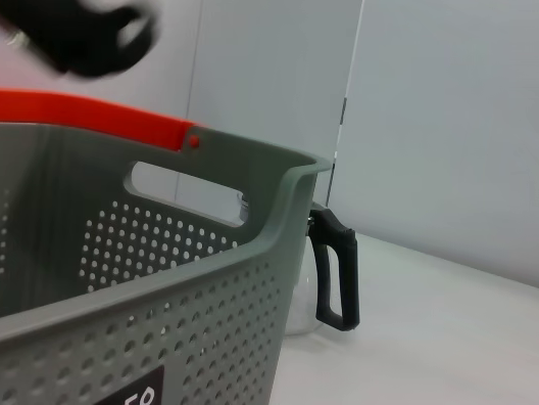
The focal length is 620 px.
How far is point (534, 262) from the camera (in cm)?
86.6
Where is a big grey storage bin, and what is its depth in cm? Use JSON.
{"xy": [128, 297], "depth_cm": 22.4}
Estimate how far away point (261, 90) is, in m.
0.763
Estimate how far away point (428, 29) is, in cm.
90.9
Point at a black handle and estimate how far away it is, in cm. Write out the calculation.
Location: (328, 231)
Endpoints: (330, 211), (341, 331)
Span in the image = √((341 − 330)² + (331 − 211)²) = 121 px
Actual span ≈ 10.8 cm
Depth = focal length × actual span / span in the image = 620 × 10.8 / 121 = 55.3 cm
